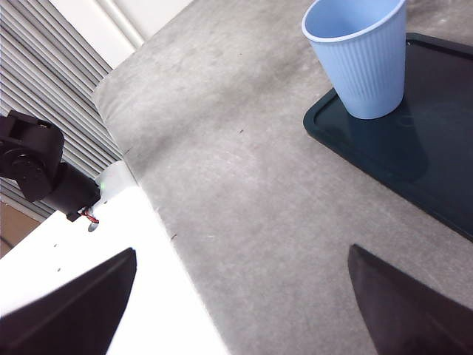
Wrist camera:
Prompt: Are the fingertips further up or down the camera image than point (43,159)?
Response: Down

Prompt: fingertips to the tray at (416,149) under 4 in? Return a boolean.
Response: False

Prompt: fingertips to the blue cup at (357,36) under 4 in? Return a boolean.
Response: False

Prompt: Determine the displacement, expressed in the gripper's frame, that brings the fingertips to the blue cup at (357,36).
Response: 3.4 in right / 3.1 in up / 6.6 in forward

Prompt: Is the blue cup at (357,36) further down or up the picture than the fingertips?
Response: Up

